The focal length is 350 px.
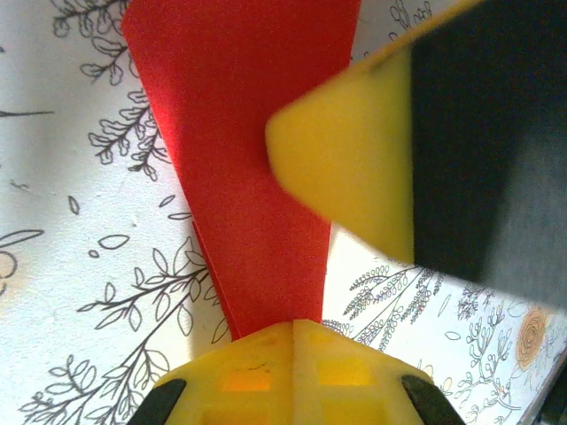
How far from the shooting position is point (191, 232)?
76 millimetres

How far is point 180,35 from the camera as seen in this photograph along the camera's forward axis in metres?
0.067

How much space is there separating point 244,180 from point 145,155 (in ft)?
0.071

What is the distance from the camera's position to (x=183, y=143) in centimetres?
7.1

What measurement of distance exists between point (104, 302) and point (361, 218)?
2.06 inches

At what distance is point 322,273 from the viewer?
0.315ft

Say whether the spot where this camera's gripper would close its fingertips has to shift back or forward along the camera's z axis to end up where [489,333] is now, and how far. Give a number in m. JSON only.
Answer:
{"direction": "forward", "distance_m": 0.075}

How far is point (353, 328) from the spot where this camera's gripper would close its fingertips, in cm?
2.6

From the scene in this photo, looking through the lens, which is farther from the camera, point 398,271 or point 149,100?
point 398,271

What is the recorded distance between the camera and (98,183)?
6.4 centimetres

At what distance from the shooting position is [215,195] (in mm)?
76

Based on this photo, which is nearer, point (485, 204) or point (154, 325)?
point (485, 204)

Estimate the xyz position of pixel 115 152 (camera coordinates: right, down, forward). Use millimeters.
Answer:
(-32, -11, 65)

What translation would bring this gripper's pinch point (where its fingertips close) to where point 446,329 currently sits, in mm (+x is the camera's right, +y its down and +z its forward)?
(66, 15, 51)

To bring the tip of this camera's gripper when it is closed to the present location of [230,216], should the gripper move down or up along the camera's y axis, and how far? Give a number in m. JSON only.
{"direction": "up", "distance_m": 0.034}

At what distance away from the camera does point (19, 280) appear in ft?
0.194

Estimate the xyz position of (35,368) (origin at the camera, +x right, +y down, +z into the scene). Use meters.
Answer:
(-0.046, 0.028, 0.062)

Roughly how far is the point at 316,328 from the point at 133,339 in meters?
0.042

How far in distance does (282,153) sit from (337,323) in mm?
58

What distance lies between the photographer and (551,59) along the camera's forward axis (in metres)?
0.040

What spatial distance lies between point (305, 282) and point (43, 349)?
5.8 centimetres

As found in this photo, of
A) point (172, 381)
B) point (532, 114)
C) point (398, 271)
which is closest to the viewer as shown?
point (532, 114)

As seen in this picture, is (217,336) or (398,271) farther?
(398,271)

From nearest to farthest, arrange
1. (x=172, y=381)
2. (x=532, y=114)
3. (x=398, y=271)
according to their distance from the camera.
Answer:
(x=532, y=114) → (x=172, y=381) → (x=398, y=271)

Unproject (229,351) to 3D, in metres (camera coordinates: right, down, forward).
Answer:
(-0.013, 0.030, 0.075)

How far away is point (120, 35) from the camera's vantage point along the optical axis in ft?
0.206
